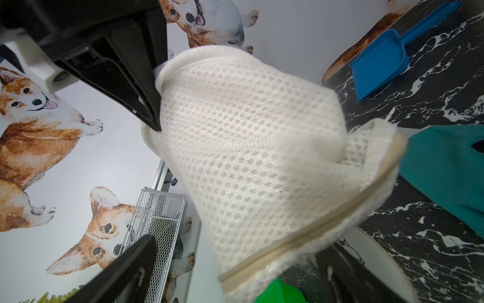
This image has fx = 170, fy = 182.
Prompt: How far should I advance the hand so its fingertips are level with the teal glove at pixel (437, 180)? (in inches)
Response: About 5.6 inches.

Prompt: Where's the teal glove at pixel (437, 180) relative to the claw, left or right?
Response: Right.

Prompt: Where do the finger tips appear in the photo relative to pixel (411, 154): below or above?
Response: Below.

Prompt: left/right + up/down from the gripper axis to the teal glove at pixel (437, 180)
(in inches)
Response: Right by 11.8 inches and down by 2.6 inches.

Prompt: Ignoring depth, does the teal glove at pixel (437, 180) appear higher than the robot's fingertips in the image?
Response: Yes.

